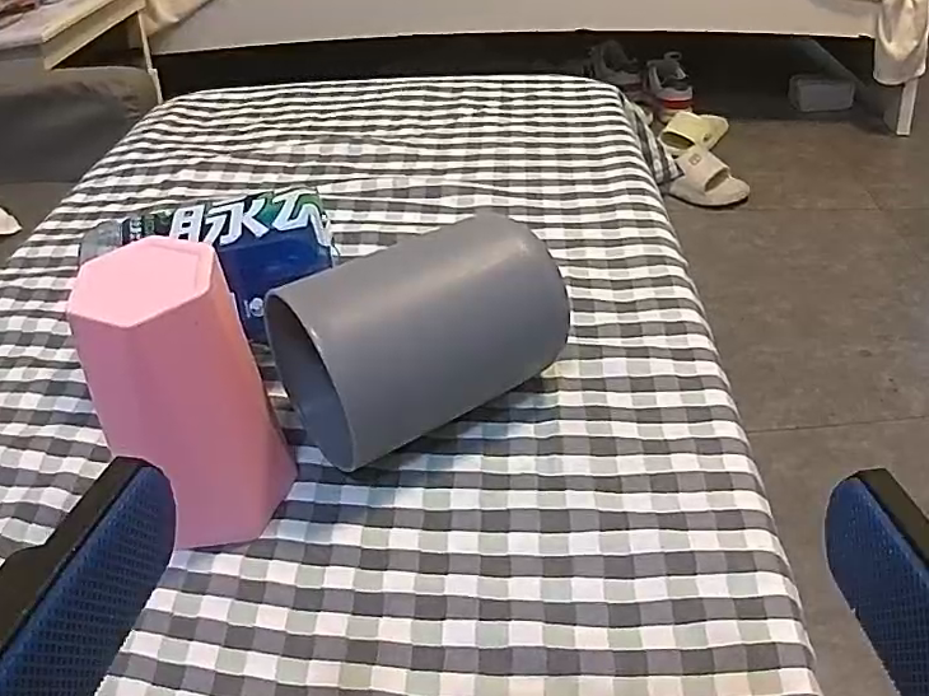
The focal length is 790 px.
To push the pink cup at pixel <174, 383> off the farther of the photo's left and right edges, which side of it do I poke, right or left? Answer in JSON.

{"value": "left"}

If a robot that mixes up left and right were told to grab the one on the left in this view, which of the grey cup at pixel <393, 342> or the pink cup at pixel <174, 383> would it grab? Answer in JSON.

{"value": "the grey cup"}

